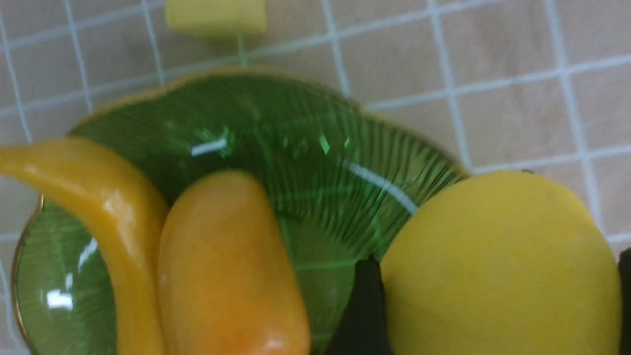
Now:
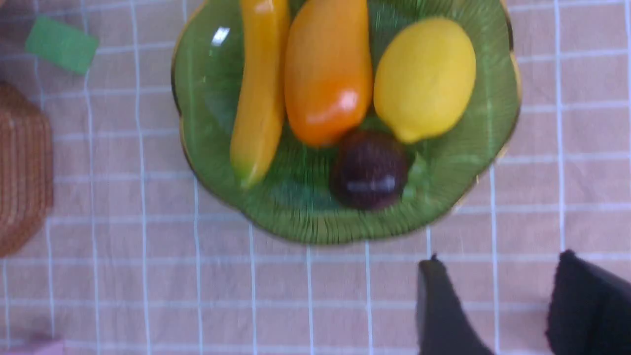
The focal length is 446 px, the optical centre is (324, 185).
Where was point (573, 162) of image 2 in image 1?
out of view
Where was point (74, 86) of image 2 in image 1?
out of view
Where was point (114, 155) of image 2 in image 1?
out of view
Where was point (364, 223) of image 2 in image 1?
out of view
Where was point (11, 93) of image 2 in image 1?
out of view
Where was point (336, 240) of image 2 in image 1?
out of view
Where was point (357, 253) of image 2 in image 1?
out of view
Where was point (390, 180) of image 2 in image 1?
out of view
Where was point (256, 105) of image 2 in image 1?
out of view
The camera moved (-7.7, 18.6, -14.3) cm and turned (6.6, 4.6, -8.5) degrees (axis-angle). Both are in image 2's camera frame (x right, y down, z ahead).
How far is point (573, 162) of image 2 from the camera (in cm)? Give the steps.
Match in image 1: out of view, so can't triangulate
Depth by eye ≈ 34.1 cm
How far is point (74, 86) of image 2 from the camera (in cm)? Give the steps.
Match in image 1: out of view, so can't triangulate
Depth by eye ≈ 42.5 cm
